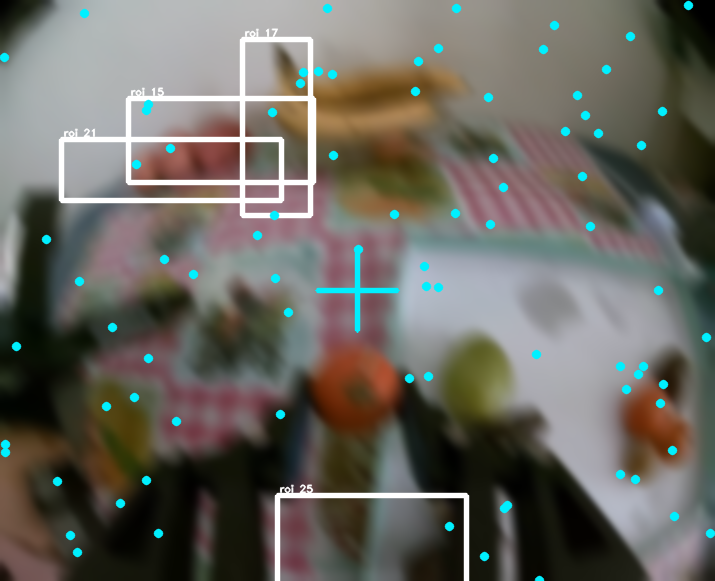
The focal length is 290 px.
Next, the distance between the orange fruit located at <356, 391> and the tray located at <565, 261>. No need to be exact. 19 centimetres
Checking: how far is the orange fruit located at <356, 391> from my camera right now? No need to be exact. 10 centimetres
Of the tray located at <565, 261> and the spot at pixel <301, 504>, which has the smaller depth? The spot at pixel <301, 504>
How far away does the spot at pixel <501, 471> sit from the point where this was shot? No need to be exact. 6 centimetres
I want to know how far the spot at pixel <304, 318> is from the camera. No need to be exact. 20 centimetres
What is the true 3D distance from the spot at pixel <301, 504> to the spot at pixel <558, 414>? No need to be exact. 17 centimetres
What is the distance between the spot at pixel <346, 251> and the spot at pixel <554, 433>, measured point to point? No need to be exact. 20 centimetres
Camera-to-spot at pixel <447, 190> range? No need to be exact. 26 centimetres
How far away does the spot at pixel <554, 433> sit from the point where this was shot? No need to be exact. 13 centimetres
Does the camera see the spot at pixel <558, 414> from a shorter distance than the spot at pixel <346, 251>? Yes
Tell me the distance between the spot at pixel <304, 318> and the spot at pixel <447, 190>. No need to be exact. 18 centimetres
